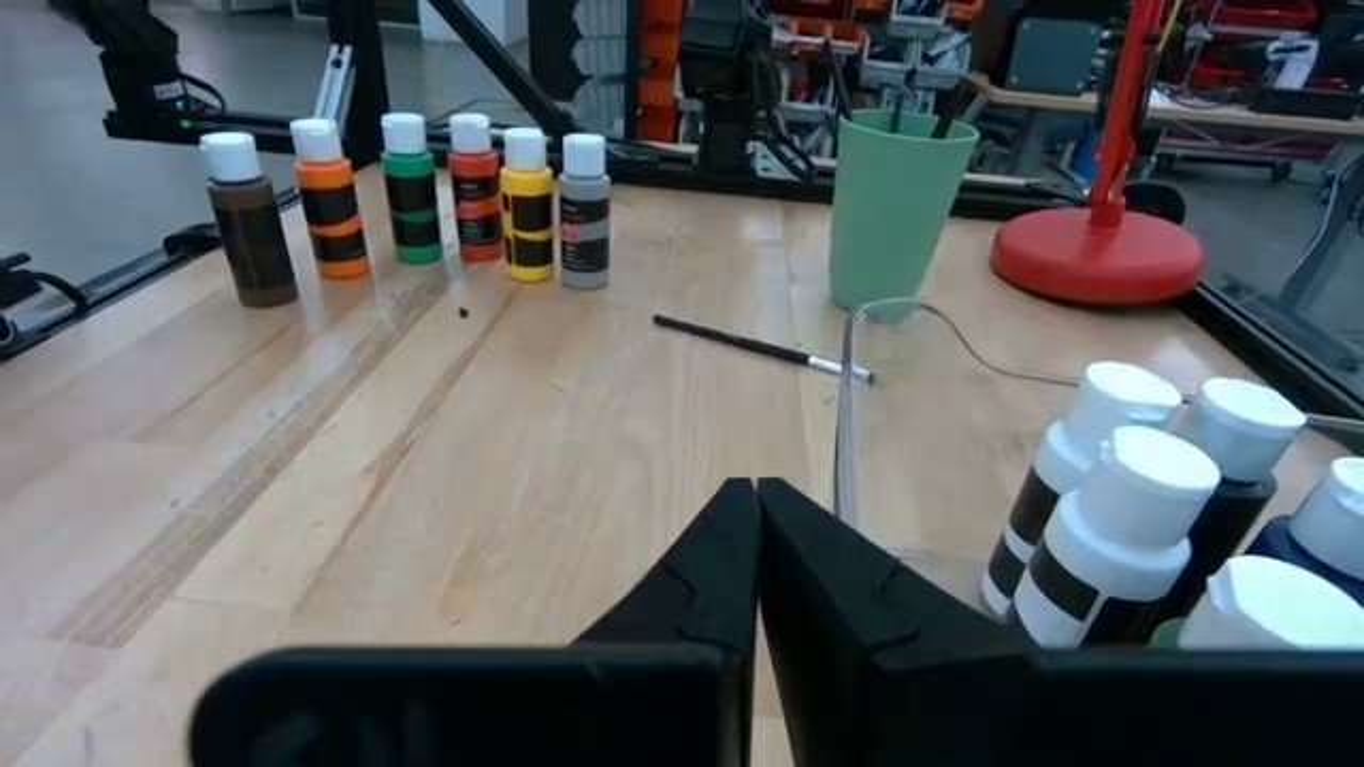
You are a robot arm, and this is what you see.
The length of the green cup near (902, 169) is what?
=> roughly 12.1 centimetres
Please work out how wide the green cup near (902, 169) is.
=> roughly 7.3 centimetres
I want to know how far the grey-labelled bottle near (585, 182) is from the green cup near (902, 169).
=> roughly 20.0 centimetres
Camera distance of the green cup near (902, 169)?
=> roughly 41.7 centimetres
